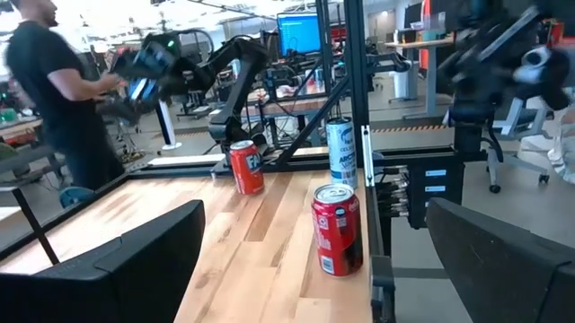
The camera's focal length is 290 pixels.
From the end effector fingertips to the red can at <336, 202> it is 27.3 centimetres.
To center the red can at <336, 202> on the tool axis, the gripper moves 5.0 centimetres to the right and 12.0 centimetres down.
